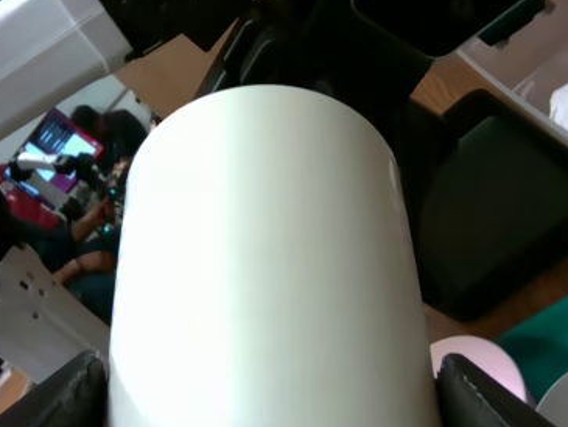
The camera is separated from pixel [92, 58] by 23.4 cm.
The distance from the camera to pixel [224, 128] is 10.0 cm.
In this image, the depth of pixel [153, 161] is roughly 10.7 cm.
